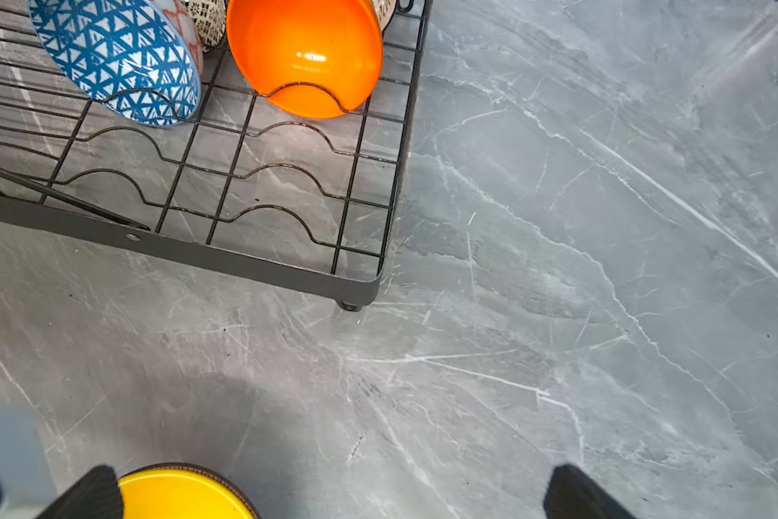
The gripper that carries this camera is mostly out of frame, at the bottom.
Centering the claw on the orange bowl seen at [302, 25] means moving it 3.3 centimeters left and 8.7 centimeters up.
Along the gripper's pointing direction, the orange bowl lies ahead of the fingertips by 30.0 centimeters.
